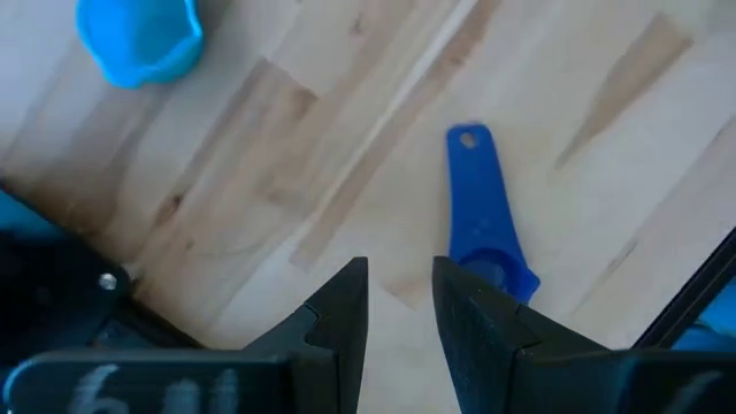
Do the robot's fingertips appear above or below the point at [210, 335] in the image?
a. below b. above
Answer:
b.
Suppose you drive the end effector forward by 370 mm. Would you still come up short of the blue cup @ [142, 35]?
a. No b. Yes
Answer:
a.
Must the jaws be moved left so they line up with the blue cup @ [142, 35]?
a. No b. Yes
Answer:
b.
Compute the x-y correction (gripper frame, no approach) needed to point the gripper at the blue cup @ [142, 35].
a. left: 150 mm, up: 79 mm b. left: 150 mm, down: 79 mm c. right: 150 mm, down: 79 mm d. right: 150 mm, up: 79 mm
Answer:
a.
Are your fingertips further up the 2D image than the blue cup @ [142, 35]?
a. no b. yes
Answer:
a.
